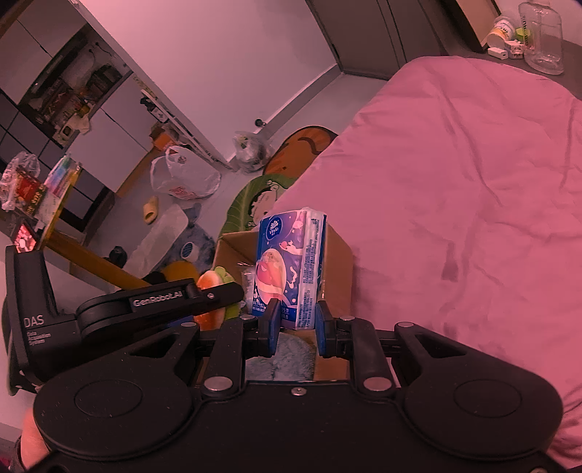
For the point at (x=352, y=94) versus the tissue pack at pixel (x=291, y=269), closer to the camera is the tissue pack at pixel (x=291, y=269).
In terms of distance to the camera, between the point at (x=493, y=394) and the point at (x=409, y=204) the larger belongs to the point at (x=409, y=204).
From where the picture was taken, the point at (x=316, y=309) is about 5.0 inches away.
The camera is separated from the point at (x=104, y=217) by 81.5 inches.
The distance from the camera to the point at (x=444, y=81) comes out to 15.5 inches.
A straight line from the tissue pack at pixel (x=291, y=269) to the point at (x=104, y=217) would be 104.8 inches long.
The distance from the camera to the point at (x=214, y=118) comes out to 44.7 inches.
